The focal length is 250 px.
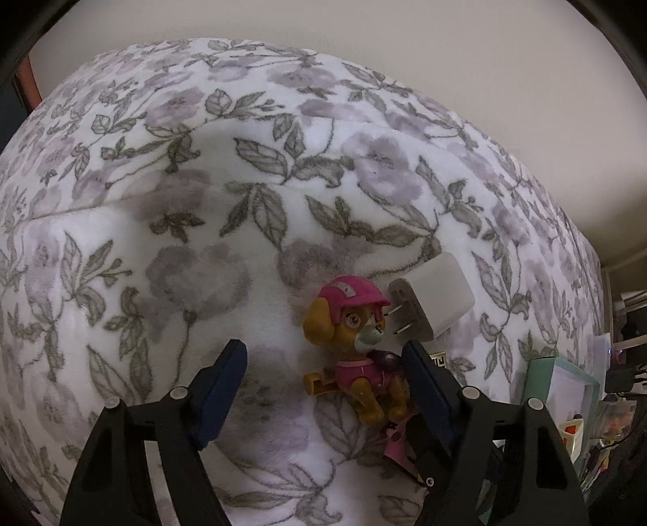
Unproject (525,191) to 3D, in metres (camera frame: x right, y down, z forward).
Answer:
(0.271, -0.116, 0.233)

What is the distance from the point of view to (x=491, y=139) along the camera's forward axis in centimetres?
24.7

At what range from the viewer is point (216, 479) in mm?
99

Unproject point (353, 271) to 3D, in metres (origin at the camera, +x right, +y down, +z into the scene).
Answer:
(0.019, -0.004, 0.151)

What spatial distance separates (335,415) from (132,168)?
227mm

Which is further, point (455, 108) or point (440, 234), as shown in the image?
point (455, 108)

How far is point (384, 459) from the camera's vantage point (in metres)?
0.122

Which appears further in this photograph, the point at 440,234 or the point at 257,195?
the point at 440,234

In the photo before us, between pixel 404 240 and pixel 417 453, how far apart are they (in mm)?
134

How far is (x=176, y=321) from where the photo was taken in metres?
0.122

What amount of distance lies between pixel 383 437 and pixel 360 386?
0.173 feet

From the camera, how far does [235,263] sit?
13.8 cm

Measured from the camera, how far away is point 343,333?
11.0 centimetres

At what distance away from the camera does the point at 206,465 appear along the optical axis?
101 millimetres

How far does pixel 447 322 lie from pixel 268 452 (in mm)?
126

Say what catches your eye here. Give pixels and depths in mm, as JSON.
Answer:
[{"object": "white charger plug", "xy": [435, 300], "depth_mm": 130}, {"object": "pink-capped pup figurine", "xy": [356, 348], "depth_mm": 110}]

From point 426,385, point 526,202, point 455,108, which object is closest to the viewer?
point 426,385

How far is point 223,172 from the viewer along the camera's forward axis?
15.2cm
